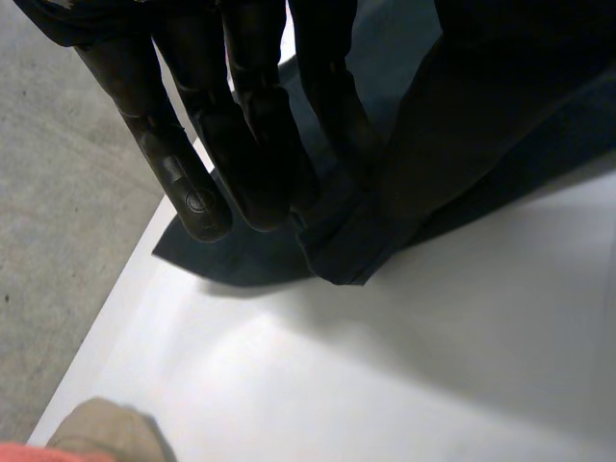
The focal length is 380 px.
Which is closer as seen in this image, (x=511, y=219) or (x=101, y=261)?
(x=511, y=219)

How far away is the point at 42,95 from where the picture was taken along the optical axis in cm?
47.2

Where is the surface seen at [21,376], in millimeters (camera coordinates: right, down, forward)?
(-350, 174, 456)

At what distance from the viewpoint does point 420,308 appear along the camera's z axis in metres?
0.127

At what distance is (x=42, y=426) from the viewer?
1.423 ft

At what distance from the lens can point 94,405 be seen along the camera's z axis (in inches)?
9.20

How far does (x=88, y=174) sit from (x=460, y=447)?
541 millimetres

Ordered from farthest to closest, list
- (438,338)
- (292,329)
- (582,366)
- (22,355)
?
(22,355), (292,329), (438,338), (582,366)

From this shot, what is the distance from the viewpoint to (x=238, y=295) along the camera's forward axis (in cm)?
22.0

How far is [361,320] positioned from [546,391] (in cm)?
6.5

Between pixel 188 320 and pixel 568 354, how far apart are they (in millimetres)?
220

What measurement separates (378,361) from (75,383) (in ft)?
1.358

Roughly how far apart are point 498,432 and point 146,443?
6.73 inches

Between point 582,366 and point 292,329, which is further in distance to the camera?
point 292,329

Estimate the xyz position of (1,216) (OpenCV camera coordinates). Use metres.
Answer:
(-0.367, -0.022, 0.446)

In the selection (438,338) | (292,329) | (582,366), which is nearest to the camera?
(582,366)

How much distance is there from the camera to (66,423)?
0.232 m

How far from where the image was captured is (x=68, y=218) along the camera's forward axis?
1.599ft

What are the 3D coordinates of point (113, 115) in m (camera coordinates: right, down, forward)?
(-0.272, -0.164, 0.520)

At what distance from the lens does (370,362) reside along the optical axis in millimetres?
131

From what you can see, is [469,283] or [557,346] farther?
[469,283]

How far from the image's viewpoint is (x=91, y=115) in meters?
0.505

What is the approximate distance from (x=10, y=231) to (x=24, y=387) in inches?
7.52
